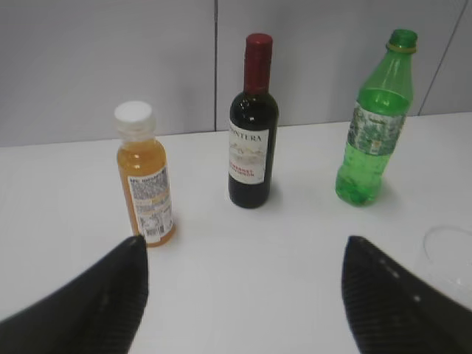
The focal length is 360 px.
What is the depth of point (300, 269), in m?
0.423
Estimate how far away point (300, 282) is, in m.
0.410
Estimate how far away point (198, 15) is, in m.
0.509
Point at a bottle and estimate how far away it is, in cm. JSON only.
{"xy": [254, 110], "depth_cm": 40.5}
